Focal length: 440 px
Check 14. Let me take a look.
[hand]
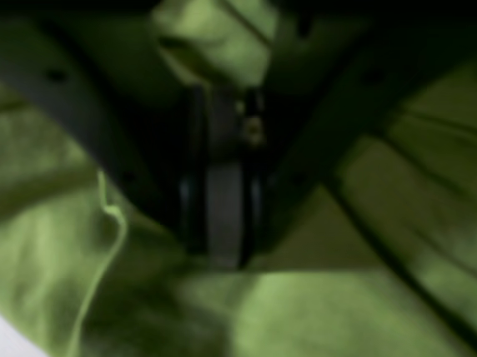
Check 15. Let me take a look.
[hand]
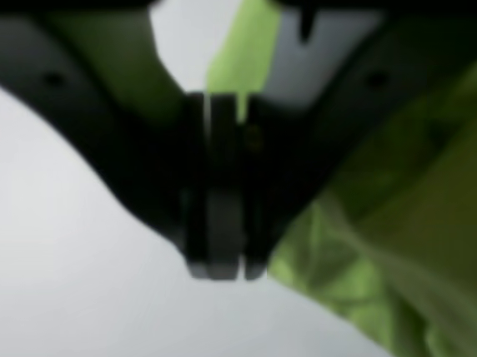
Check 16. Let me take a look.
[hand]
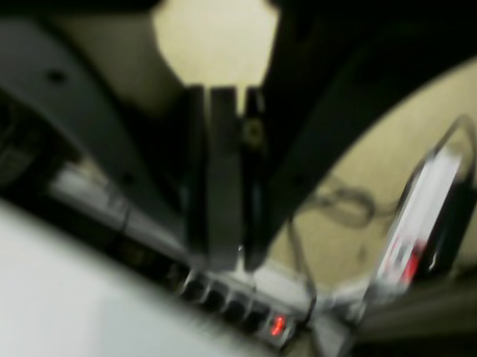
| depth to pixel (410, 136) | 971 millimetres. |
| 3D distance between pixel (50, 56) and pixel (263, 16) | 1076 millimetres. |
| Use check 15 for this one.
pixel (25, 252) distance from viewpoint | 220 millimetres. |
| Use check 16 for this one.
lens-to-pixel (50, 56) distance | 52 millimetres. |
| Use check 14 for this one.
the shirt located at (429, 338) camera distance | 113 millimetres. |
